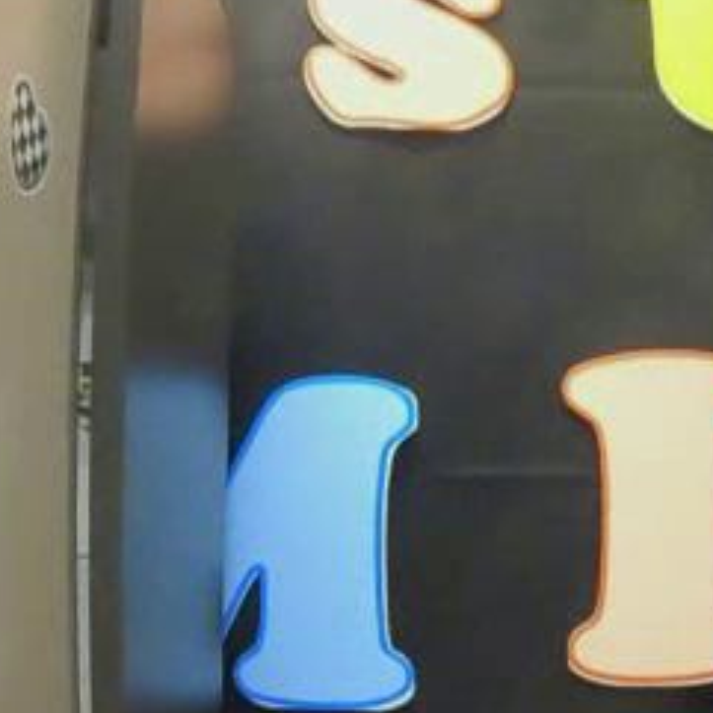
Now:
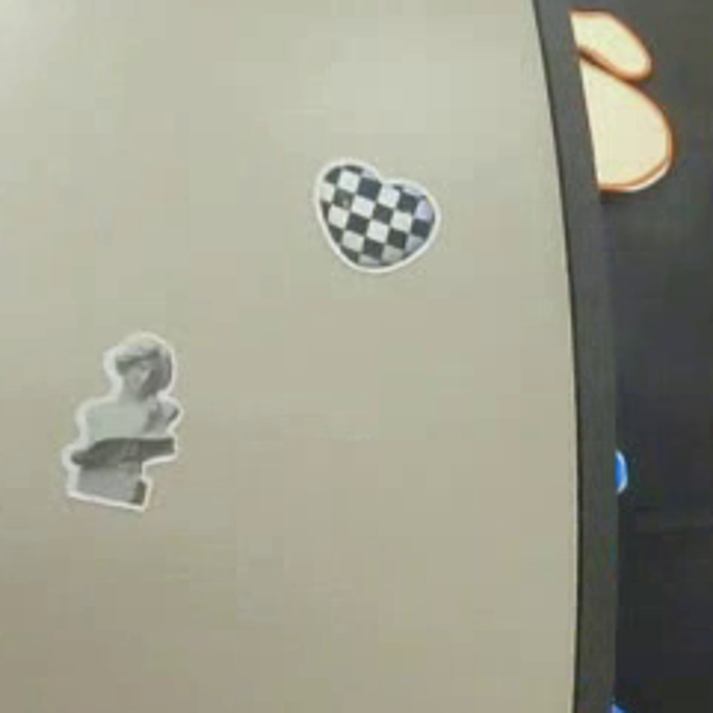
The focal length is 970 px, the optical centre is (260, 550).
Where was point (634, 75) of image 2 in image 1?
[479, 13]
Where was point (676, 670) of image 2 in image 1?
[465, 625]
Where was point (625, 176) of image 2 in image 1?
[453, 113]
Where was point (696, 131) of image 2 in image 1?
[545, 67]
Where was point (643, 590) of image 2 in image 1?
[437, 540]
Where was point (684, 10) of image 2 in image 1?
out of view
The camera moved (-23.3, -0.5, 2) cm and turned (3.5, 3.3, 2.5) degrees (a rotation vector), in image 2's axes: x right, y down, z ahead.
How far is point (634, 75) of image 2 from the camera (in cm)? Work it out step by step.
Same point in image 1: (479, 13)
Lens distortion: too large to triangulate
Depth by eye: about 81.6 cm
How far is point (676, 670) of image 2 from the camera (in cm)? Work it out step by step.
Same point in image 1: (465, 625)
Lens distortion: too large to triangulate
Depth by eye: about 80.7 cm
